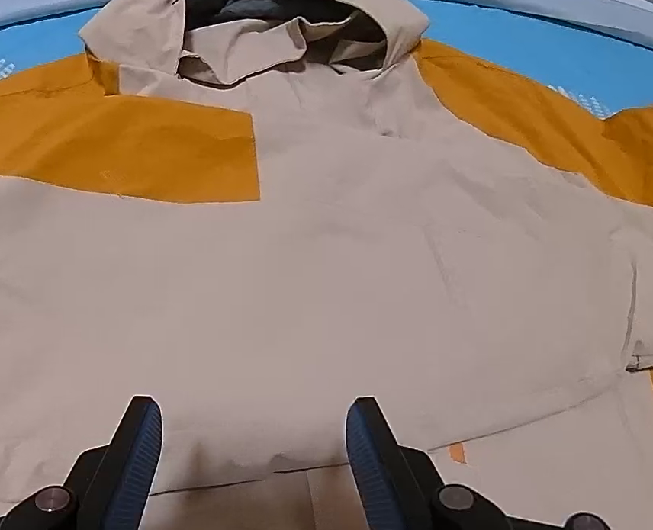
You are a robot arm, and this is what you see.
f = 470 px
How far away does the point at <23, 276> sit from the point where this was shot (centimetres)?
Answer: 20.1 centimetres.
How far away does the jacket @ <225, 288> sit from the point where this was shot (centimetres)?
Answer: 22.2 centimetres.
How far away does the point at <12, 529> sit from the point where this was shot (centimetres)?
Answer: 5.6 centimetres.
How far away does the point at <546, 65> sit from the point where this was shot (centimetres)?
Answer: 41.6 centimetres.
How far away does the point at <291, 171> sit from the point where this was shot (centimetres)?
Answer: 26.3 centimetres.
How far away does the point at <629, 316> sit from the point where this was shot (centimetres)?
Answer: 26.3 centimetres.
